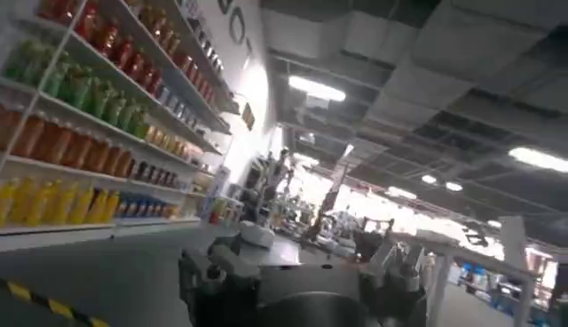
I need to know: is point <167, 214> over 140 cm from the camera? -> Yep
